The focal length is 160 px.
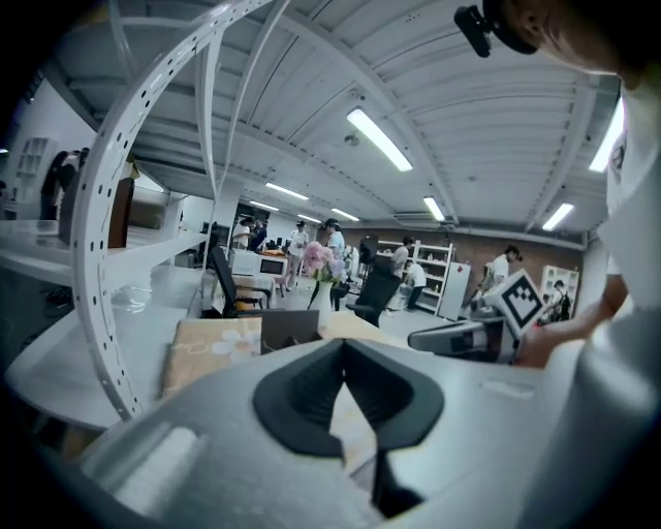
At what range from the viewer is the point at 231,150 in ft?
8.580

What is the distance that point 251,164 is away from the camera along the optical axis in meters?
3.278

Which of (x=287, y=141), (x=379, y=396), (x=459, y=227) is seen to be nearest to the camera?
(x=379, y=396)

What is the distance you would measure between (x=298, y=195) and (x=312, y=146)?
66.85 inches

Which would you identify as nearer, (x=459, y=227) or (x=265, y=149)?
(x=265, y=149)

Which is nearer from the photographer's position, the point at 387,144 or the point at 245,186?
the point at 387,144

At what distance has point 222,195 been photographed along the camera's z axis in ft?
13.197

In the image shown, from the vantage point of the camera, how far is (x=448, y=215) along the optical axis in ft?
12.335

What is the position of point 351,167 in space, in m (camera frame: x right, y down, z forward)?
(0.292, -1.973, 2.938)

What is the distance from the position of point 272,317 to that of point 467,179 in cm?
350.8

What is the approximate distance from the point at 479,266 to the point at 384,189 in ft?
10.895

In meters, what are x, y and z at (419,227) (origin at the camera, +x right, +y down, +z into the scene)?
(2.570, -1.098, 4.493)

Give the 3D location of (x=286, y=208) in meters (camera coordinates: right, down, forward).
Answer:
(-1.766, -1.902, 5.106)

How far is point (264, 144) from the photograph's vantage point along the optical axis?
2.180 m

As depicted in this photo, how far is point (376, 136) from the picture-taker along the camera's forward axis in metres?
1.501

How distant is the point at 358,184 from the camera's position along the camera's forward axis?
357.4 centimetres

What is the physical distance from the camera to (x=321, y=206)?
4859mm

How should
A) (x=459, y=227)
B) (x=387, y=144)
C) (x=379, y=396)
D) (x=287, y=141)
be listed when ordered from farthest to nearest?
(x=459, y=227) → (x=287, y=141) → (x=387, y=144) → (x=379, y=396)

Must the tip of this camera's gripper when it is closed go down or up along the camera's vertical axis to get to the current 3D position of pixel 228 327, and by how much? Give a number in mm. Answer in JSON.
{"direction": "down", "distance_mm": 177}

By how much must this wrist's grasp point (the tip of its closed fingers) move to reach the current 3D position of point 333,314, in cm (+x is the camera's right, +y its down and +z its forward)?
(-3.2, 23.2, 72.3)

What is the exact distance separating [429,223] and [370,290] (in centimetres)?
375.2

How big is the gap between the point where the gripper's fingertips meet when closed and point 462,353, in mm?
183

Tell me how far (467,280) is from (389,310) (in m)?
2.199

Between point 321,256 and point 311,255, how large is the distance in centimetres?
4.0

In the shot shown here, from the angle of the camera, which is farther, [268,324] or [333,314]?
[333,314]

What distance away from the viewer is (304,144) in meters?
2.379

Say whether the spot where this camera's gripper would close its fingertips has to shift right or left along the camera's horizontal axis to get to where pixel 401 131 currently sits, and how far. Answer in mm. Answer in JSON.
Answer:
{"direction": "right", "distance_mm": 862}
